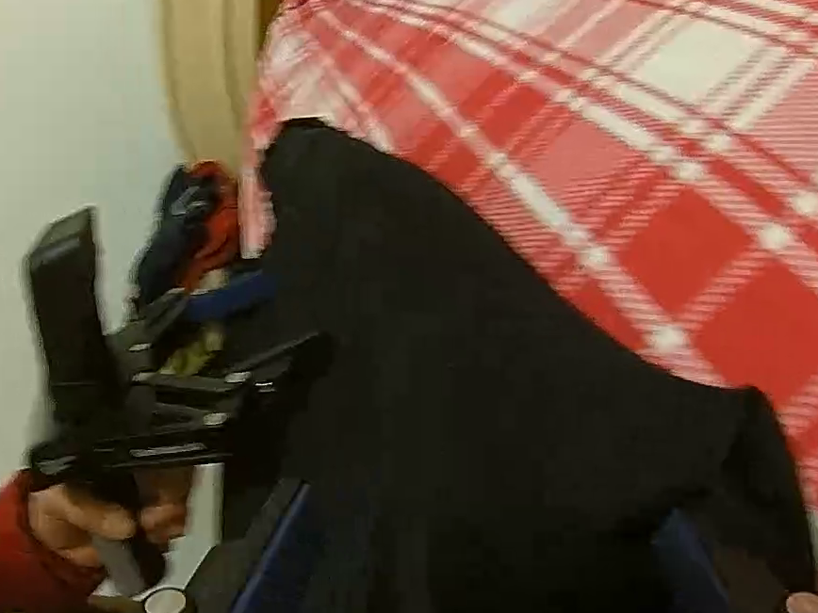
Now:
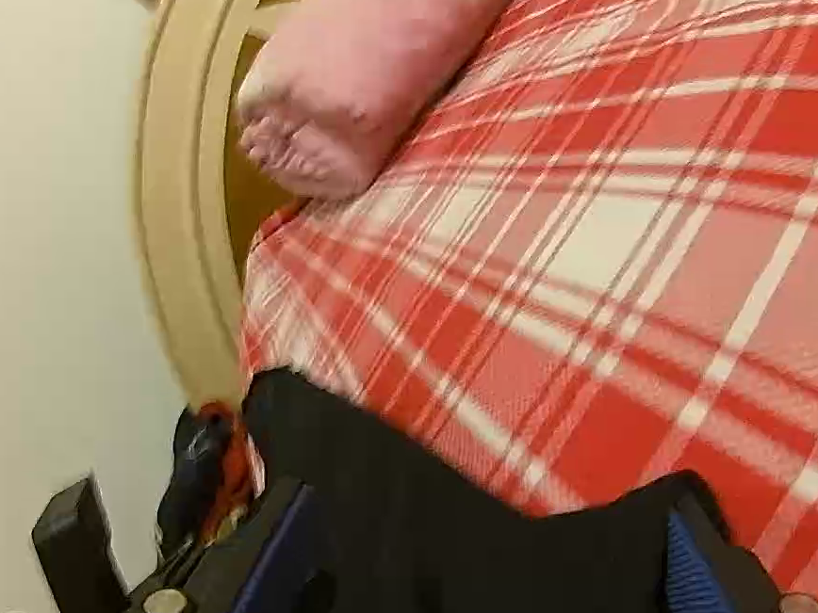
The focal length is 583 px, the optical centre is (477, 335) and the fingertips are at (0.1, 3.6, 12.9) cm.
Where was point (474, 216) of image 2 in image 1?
[549, 10]
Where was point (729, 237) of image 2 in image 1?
out of view
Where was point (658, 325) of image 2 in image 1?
[748, 147]
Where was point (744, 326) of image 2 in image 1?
out of view
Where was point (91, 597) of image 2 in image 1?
[76, 339]
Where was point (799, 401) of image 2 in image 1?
out of view
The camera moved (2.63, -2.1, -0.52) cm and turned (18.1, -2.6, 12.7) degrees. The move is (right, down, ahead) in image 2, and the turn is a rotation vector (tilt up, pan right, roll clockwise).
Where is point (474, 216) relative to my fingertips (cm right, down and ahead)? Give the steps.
Same point in image 1: (549, 10)
Lens distortion: large, but it has little effect on this depth
Without the rotation = (549, 10) rotated by (-18.1, 2.6, -12.7) degrees = (520, 210)
Disparity in x = 520 - 474 = 46 px
Pixels from centre = 520 - 477 = 43 px
Depth = (focal length * move right - pixels from centre * move ahead) / disparity = (583 * 2.63 - 43 * (-0.52)) / 46 = (1533.29 - (-22.36)) / 46 = 1555.65 / 46 = 33.8 cm
Right of the camera = (x - centre x) * depth / focal length = (474 - 477) * 33.8 / 583 = -0.2 cm
Down from the camera = (y - centre y) * depth / focal length = (216 - 335) * 33.8 / 583 = -6.9 cm
Offset = (right, down, depth) - fingertips = (-0.2, -6.9, 33.8) - (0.1, 3.6, 12.9) = (-0.3, -10.5, 20.9) cm
Would the fingertips close on that exact spot? no
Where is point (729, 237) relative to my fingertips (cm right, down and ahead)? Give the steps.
Same point in image 1: out of view, so can't triangulate
Depth ≈ 16.9 cm
Right of the camera ≈ 7.9 cm
Down from the camera ≈ -3.1 cm
Offset = (right, down, depth) - fingertips = (7.9, -3.1, 16.9) - (0.1, 3.6, 12.9) = (7.8, -6.7, 4.0) cm
Would the fingertips close on that exact spot? no
